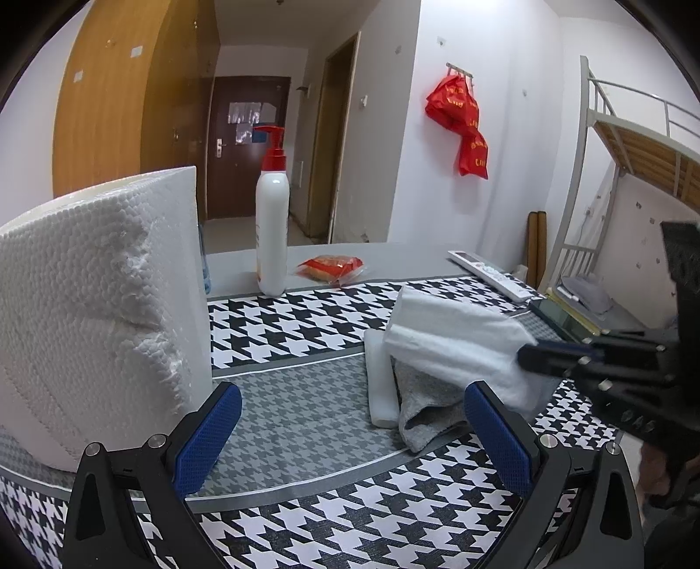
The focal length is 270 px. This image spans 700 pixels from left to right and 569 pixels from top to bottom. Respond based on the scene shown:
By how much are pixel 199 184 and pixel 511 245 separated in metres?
3.32

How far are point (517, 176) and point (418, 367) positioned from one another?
2.03m

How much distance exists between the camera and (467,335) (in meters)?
0.17

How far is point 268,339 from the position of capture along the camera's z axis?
25.1 centimetres

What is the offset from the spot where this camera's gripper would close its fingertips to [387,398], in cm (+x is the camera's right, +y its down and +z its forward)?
(2.7, 3.6, 6.3)

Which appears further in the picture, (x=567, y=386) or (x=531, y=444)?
(x=567, y=386)

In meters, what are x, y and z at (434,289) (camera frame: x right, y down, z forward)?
(0.121, -0.022, 0.386)

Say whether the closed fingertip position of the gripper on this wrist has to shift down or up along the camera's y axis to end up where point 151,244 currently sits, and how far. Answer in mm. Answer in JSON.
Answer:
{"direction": "up", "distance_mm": 55}

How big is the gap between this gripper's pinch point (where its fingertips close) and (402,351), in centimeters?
5.3

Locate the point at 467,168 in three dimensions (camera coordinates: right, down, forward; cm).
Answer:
(64.1, -76.0, 126.7)

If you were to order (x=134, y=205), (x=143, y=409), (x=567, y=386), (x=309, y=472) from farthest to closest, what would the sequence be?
(x=567, y=386), (x=309, y=472), (x=143, y=409), (x=134, y=205)

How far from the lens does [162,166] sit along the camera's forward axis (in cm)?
114.9

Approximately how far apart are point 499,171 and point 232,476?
1966mm

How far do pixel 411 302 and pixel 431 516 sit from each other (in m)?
0.14

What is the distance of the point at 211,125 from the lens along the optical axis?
2.56 m

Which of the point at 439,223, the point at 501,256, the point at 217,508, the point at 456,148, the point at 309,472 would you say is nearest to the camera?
the point at 217,508

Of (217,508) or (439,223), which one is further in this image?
(439,223)

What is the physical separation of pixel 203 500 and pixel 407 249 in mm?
517

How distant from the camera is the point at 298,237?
2.82 meters

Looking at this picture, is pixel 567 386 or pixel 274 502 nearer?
pixel 274 502

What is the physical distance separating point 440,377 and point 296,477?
11.2cm

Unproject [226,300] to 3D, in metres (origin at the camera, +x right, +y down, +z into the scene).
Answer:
(-0.150, -0.005, 0.298)

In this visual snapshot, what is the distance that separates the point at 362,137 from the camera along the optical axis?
1507 mm

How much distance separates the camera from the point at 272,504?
12.1cm

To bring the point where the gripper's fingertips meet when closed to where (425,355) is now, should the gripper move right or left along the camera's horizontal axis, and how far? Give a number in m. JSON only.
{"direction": "right", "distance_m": 0.047}

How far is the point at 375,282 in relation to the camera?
376 millimetres

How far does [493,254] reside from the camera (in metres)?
1.82
